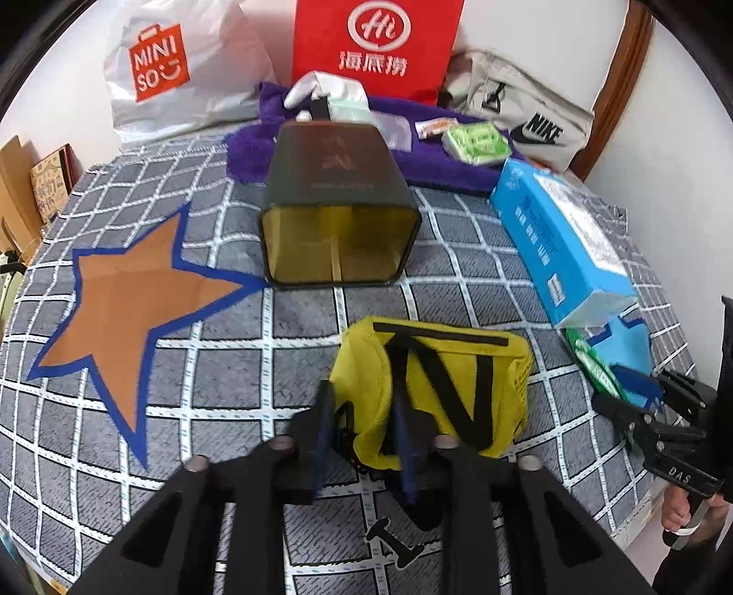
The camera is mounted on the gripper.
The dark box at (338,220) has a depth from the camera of 12.8 cm.
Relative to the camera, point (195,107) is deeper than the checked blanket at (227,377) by 10.3 cm.
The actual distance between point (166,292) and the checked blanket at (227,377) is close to 7.6 cm.
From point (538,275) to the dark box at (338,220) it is 17.4 cm.
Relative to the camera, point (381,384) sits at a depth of 11.1 cm.
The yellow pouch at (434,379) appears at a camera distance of 13.1 cm.
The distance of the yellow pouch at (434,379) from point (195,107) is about 39.8 cm.
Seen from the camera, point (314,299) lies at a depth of 16.4 cm.
